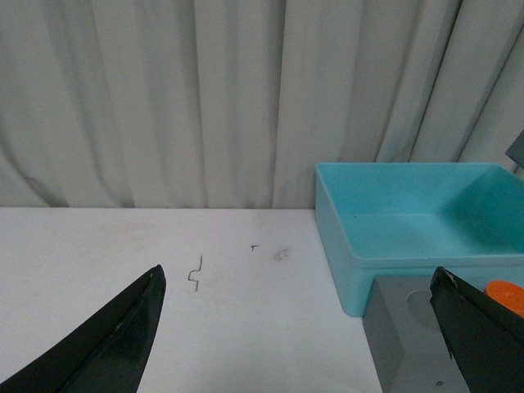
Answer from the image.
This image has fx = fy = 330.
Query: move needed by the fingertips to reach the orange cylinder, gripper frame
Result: right by 23.9 cm, down by 17.6 cm and forward by 15.6 cm
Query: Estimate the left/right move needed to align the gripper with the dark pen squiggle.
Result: left by 9.8 cm
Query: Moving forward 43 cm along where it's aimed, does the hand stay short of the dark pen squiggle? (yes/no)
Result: no
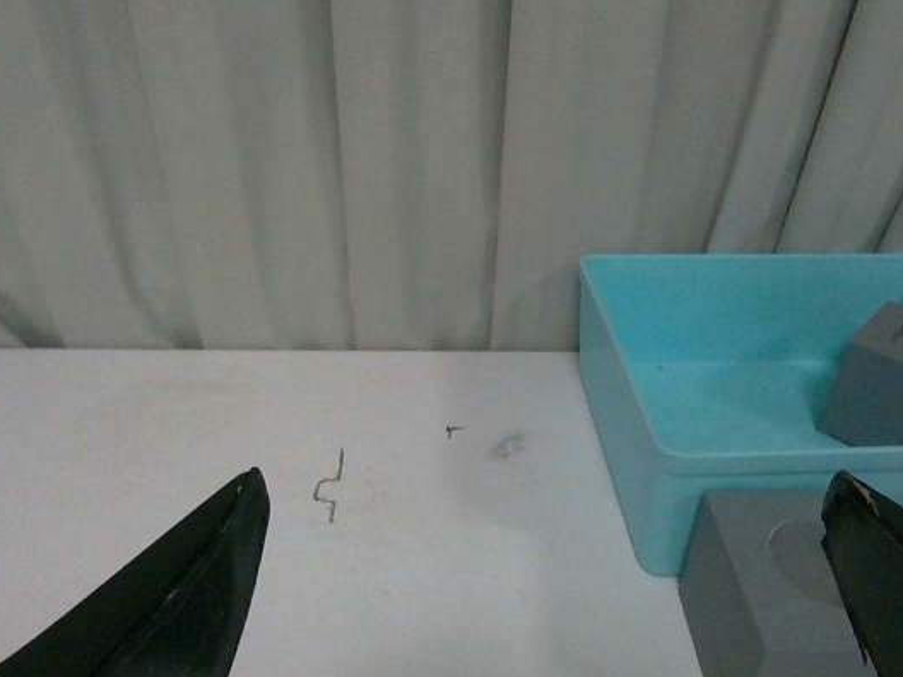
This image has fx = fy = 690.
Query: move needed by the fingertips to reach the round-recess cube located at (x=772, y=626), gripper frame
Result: right by 11.6 cm, down by 17.6 cm and forward by 10.5 cm
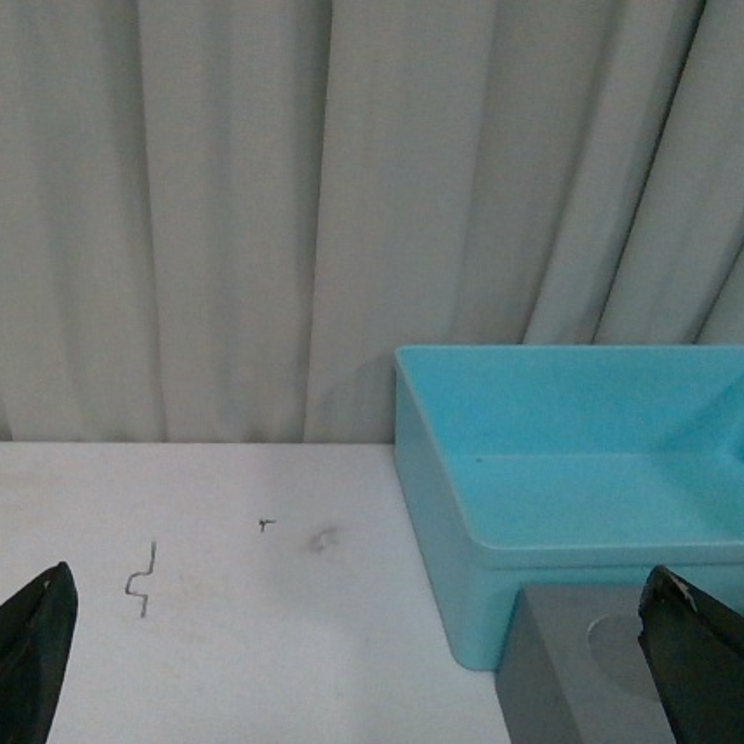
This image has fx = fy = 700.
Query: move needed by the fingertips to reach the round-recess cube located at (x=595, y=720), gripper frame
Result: right by 12.0 cm, down by 17.5 cm and forward by 10.6 cm
